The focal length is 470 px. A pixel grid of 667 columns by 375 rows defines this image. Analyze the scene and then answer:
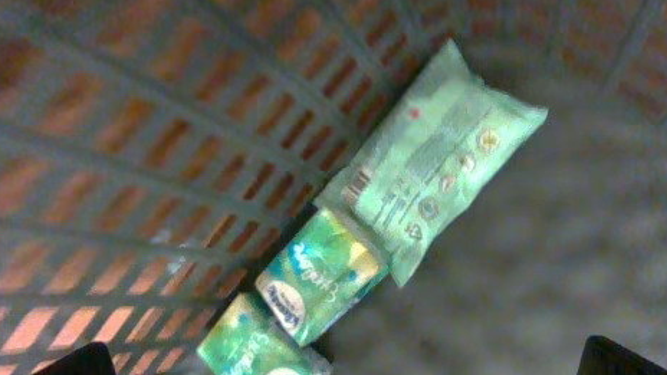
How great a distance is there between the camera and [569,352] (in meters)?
0.247

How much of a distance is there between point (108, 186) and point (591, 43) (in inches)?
9.34

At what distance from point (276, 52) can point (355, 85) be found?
65 mm

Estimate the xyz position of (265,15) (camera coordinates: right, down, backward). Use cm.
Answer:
(-2.8, -7.1, -19.6)

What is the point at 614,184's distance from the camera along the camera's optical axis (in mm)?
254

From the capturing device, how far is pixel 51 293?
0.207m

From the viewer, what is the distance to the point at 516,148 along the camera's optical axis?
27.3 centimetres

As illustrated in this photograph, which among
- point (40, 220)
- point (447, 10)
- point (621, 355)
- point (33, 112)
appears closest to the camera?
point (621, 355)

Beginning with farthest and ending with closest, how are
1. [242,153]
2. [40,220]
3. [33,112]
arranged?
[242,153], [40,220], [33,112]

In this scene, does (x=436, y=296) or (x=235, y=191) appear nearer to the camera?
(x=235, y=191)

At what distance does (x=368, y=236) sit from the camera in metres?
0.286

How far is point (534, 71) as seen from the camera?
279mm

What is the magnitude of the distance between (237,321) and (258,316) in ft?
0.049

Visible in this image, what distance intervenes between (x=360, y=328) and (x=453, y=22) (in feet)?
0.645

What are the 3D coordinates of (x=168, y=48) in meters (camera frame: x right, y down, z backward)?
(-0.060, -0.051, -0.175)

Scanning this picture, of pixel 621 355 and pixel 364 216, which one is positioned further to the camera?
pixel 364 216

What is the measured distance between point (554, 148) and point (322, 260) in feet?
0.497

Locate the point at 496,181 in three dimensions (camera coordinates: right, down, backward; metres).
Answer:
(0.098, -0.003, -0.276)

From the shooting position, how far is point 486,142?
0.259 meters

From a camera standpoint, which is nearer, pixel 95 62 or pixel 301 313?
pixel 95 62

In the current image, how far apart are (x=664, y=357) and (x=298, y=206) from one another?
0.223 meters

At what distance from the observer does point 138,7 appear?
15.9 centimetres

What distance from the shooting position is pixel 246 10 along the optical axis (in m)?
0.188
